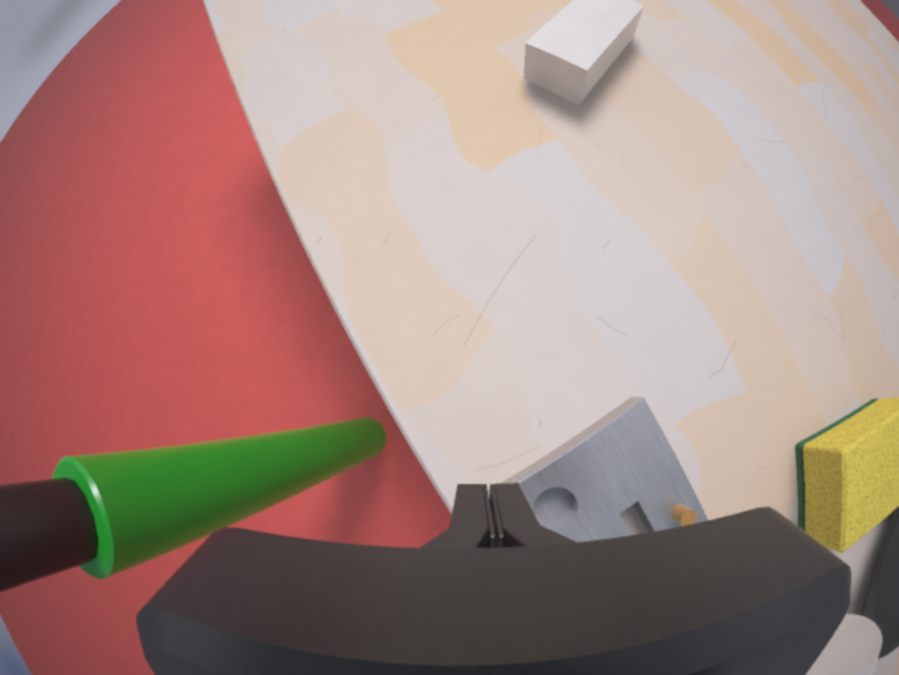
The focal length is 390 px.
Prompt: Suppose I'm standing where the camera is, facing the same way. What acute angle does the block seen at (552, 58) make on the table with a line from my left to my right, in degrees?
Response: 54 degrees

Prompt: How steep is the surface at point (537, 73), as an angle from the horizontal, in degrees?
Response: 90 degrees

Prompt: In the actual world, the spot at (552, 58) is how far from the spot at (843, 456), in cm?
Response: 23.8 centimeters

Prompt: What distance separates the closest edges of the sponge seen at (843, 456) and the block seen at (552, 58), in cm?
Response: 21.7 centimeters

